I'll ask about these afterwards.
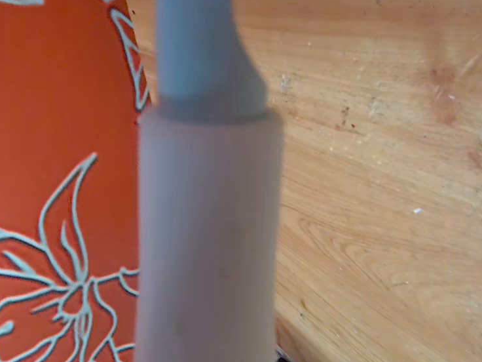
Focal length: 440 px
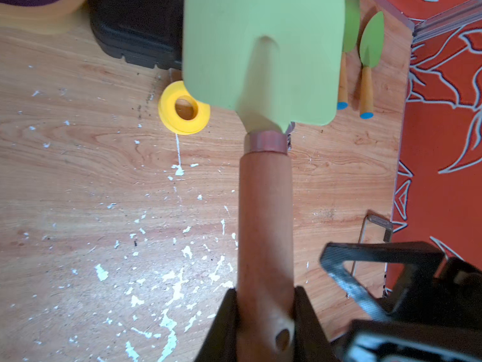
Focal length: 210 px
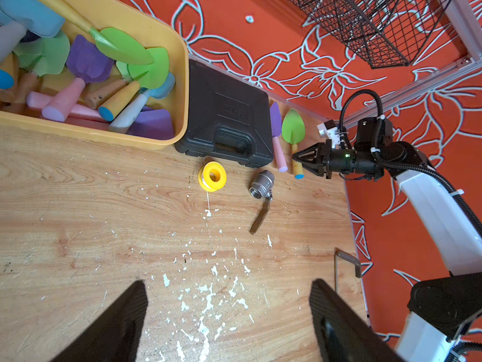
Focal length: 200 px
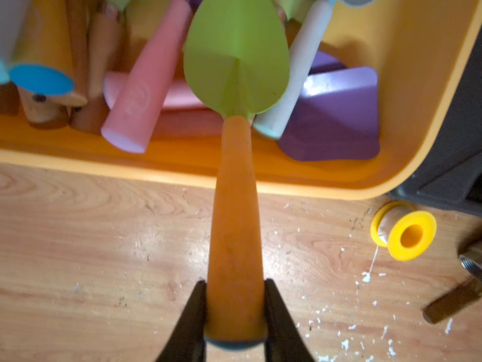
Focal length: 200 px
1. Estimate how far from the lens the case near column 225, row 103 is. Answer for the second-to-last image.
About 44.4cm
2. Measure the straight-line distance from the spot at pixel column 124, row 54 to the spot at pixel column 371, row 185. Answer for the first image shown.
About 33.7cm
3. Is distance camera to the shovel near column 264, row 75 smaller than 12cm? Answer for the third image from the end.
Yes
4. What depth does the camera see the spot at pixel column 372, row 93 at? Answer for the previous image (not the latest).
About 51.9cm
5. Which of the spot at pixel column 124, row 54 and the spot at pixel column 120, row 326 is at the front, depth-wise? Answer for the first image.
The spot at pixel column 124, row 54
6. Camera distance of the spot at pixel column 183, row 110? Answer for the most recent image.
About 16.1cm
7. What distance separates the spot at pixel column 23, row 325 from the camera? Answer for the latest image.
About 22.7cm
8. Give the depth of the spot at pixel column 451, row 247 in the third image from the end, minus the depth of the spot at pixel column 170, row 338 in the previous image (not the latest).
14.2cm
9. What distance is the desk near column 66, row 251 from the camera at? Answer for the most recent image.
About 20.9cm
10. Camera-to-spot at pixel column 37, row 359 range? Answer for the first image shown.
About 53.6cm
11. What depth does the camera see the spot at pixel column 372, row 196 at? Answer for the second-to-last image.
About 76.9cm
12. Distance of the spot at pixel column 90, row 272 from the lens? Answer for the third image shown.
About 29.7cm
